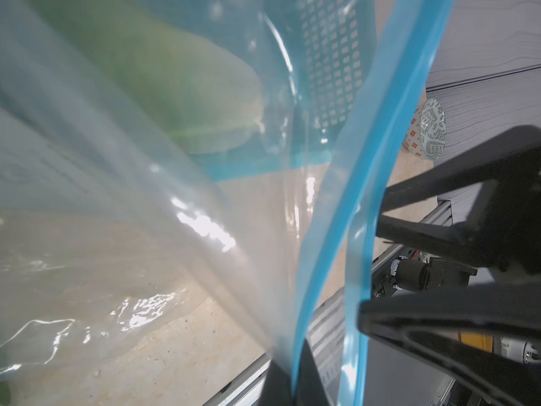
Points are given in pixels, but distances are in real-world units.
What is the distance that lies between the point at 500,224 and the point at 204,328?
29.1 centimetres

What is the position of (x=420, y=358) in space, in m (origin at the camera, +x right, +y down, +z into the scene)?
(0.060, 0.059, 0.084)

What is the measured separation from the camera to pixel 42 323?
20.5 cm

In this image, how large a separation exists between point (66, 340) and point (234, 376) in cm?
18.8

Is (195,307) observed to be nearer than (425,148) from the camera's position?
Yes

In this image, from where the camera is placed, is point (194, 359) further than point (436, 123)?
No

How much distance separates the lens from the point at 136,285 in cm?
24.0

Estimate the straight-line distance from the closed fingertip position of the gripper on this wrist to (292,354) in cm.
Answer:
1.7

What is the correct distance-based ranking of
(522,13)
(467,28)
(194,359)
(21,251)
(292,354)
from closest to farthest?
(292,354) < (21,251) < (194,359) < (522,13) < (467,28)

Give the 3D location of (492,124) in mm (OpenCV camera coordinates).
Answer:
(509, -170, 495)

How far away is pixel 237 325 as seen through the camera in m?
0.298

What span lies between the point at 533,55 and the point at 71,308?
808 mm

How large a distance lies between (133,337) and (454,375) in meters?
0.275

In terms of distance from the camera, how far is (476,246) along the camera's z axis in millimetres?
103

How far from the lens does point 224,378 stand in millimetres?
288

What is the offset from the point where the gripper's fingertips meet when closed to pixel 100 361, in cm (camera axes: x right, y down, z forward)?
(-17.2, 8.9, 13.3)

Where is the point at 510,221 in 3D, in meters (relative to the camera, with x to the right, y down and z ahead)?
(0.108, 0.007, 0.094)

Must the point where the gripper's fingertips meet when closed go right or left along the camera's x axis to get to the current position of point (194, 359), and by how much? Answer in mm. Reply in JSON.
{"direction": "left", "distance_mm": 97}

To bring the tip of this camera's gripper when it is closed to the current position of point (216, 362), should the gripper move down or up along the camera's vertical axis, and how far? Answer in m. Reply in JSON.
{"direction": "down", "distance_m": 0.134}

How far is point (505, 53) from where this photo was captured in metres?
0.447

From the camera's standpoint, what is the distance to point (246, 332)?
30.4 cm

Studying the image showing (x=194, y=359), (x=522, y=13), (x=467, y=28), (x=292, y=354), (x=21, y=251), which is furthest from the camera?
(x=467, y=28)

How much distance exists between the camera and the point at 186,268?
26.5cm

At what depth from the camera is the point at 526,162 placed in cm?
8.4

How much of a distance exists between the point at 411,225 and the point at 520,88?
23.70 inches

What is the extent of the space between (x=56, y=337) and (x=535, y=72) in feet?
2.711

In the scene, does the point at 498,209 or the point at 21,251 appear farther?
the point at 21,251
